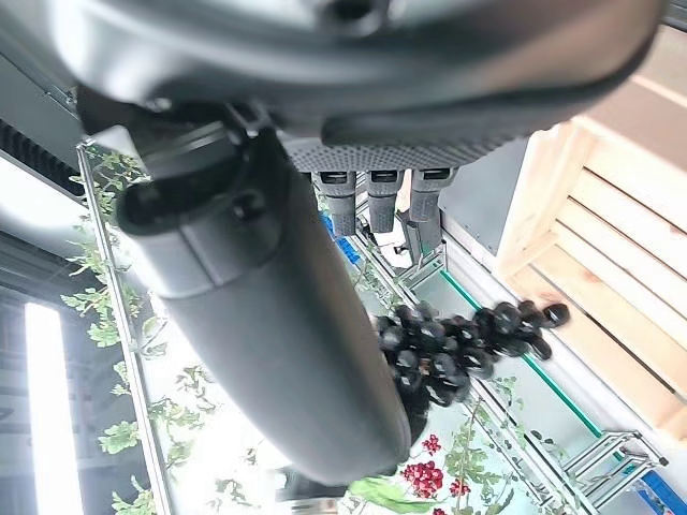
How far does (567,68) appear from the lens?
0.046 m

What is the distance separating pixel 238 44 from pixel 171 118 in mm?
18

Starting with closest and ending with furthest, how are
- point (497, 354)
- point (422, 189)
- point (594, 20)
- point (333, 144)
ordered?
point (594, 20)
point (333, 144)
point (422, 189)
point (497, 354)

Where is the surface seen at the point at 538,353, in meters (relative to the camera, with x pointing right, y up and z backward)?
(0.171, -0.076, -0.278)

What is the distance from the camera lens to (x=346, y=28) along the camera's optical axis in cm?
4.0

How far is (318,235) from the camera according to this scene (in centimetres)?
6.1

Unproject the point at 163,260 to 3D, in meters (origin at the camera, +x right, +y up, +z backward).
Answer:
(-0.027, 0.001, -0.050)

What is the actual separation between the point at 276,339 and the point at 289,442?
2.8cm

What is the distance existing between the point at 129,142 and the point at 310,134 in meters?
0.032

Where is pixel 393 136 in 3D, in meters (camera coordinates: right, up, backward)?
(0.010, 0.025, -0.061)

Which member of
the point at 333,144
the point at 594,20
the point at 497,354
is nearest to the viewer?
the point at 594,20

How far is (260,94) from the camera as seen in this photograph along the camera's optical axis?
0.049 meters

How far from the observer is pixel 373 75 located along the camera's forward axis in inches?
1.77

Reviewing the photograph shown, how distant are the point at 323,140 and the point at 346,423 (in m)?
0.060

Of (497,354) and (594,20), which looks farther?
(497,354)

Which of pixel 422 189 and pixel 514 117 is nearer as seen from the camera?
pixel 514 117

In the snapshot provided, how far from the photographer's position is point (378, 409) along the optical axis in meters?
0.073

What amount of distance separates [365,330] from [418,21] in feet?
0.180

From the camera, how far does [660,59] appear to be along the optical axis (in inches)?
10.42

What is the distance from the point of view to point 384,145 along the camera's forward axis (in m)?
0.068

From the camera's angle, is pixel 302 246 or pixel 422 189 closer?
pixel 302 246

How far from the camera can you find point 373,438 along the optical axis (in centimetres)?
7.4

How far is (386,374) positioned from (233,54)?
0.071m
